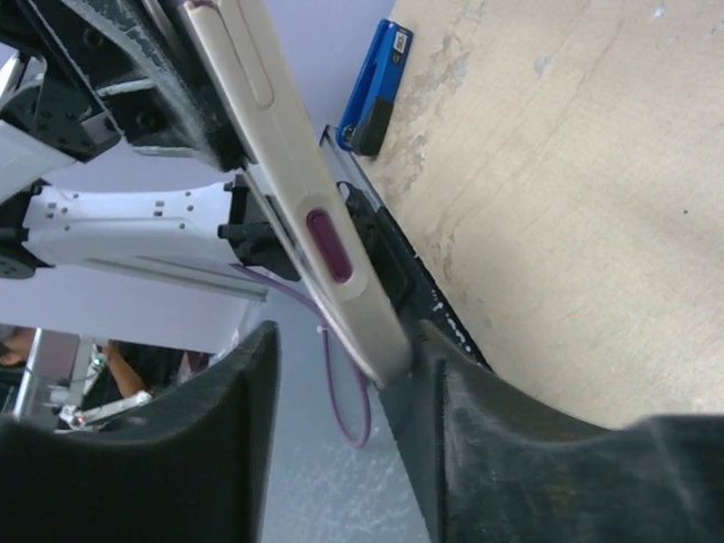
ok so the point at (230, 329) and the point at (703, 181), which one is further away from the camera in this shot the point at (230, 329)
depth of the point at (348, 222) 101 millimetres
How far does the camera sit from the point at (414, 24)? 553 millimetres
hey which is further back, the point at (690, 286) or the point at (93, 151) the point at (93, 151)
